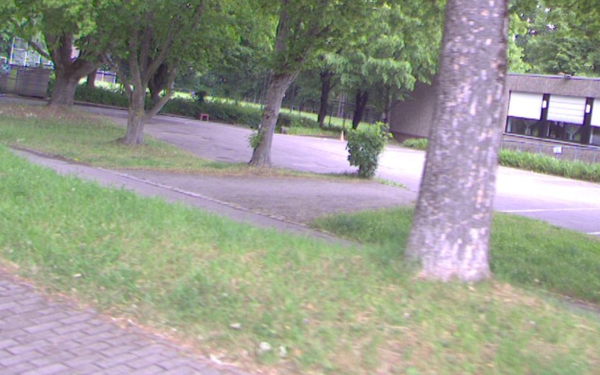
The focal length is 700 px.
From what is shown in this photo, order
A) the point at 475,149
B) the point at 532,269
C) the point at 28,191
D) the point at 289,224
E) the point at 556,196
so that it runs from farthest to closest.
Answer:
the point at 556,196
the point at 289,224
the point at 532,269
the point at 28,191
the point at 475,149

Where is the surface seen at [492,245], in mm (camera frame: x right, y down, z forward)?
(1561, 452, 5586)

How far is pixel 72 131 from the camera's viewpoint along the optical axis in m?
22.5

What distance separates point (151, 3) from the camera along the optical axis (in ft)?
64.1

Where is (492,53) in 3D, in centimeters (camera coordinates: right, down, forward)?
(149, -99, 523)

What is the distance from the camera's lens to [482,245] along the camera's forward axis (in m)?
5.49

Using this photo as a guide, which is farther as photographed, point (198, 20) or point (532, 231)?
point (198, 20)

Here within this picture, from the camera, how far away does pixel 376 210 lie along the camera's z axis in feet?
45.4

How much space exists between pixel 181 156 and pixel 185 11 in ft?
12.9

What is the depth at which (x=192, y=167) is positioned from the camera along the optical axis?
17.2 m

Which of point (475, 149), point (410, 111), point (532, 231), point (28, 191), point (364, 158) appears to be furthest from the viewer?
point (410, 111)

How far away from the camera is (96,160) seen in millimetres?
16521

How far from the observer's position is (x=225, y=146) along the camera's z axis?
25.3m

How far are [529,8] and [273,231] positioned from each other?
5.38 meters

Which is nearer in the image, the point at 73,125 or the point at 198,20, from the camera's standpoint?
the point at 198,20

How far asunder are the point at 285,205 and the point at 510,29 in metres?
8.84

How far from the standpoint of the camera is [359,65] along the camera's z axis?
38483 millimetres

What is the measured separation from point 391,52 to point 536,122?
8580 millimetres

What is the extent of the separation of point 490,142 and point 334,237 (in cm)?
636

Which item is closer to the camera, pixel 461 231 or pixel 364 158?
pixel 461 231

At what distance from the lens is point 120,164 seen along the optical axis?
16277 mm

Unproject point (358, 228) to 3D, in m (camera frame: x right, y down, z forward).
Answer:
(1.02, 0.66, 12.03)

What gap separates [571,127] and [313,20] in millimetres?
20808
